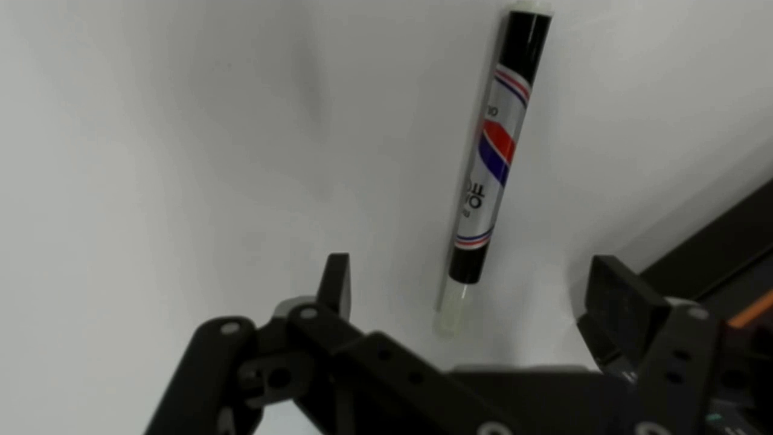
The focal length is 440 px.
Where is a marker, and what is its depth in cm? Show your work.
Pixel: (468, 252)
Endpoints: (472, 162), (508, 172)
Span in the image = √((508 − 472)² + (172 − 162)²) = 37 px
True span ≈ 1.5 cm
Distance from the camera = focal length × true span ÷ span in the image = 440 × 1.5 ÷ 37 = 17.8 cm
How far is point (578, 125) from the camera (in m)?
0.184
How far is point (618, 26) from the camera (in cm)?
16.9
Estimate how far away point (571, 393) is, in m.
0.090
